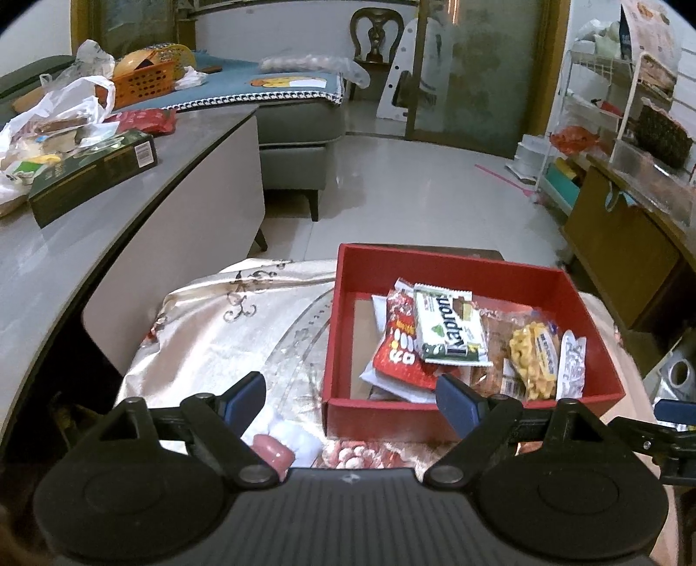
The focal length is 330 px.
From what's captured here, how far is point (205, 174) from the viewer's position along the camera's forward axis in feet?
1.385

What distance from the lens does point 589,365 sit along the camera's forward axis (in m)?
0.277

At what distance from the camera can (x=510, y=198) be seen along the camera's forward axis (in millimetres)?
1240

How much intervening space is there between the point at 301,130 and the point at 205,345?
24.94 inches

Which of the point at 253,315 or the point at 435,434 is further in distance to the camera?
the point at 253,315

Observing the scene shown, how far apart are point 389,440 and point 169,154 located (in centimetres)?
46.2

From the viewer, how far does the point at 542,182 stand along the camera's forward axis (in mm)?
1131

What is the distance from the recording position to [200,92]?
27.93 inches

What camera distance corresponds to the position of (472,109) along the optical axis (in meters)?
1.515

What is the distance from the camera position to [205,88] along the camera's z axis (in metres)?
0.744

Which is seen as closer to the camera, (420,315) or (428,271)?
(420,315)

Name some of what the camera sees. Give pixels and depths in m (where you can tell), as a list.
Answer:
- red box (392, 409): 0.213 m
- clear wrapper (274, 449)
- grey worktop (52, 261)
- dark green box (92, 174): 0.279 m

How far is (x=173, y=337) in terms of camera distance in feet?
0.956

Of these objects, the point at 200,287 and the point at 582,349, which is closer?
the point at 582,349

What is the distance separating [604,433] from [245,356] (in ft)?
1.002

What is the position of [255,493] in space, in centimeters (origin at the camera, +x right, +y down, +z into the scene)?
(-1.8, 3.7, 5.3)

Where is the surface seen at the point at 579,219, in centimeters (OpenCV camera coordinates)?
(67.4, -24.5, 75.5)

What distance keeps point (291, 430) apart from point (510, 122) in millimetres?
1959
